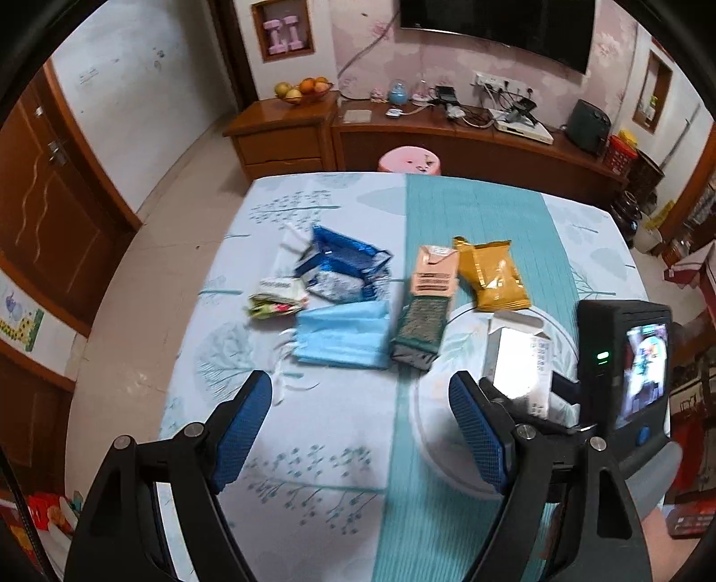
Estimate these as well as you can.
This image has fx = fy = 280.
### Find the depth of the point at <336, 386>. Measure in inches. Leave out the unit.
9.5

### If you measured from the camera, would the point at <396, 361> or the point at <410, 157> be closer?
point at <396, 361>

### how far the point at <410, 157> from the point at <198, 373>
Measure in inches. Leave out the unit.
43.0

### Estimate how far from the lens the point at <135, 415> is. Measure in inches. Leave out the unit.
33.5

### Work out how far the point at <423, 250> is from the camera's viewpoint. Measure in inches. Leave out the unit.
9.9

